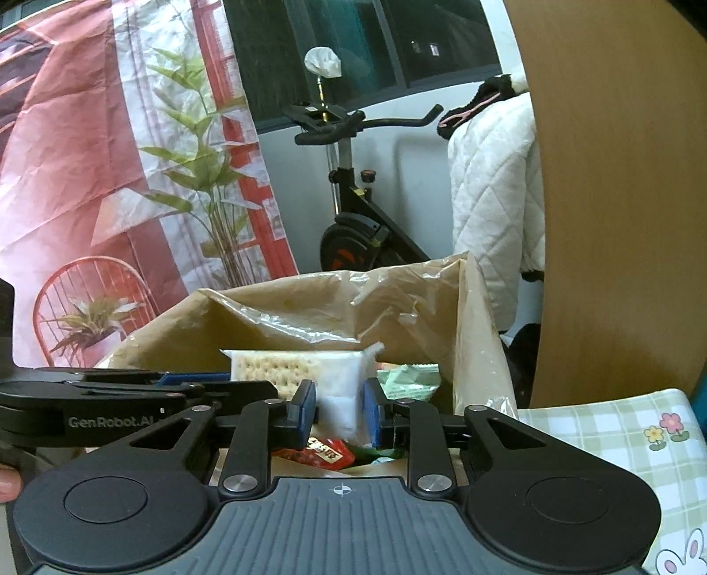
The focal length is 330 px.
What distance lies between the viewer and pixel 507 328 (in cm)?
72.8

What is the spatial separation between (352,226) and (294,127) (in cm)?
63.9

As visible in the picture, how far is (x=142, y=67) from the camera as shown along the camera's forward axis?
0.671 metres

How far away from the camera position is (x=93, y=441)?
95 millimetres

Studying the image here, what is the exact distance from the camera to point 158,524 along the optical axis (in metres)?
0.041

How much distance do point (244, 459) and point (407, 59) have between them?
1566 mm

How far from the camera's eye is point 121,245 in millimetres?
812

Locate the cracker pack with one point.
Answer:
(301, 372)

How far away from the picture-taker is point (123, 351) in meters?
0.263

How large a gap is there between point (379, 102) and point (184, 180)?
0.988 meters

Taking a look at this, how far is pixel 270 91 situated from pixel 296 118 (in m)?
0.627

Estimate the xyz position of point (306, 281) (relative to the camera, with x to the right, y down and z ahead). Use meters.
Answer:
(-0.031, -0.028, 0.324)

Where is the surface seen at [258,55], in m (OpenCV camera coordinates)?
(-0.427, -1.361, 1.340)

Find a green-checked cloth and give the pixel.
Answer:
(619,438)

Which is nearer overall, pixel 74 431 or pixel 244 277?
pixel 74 431

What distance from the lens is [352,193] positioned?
1175 mm

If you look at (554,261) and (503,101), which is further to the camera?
(503,101)

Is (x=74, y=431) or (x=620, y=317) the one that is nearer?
(x=74, y=431)

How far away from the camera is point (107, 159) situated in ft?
2.333
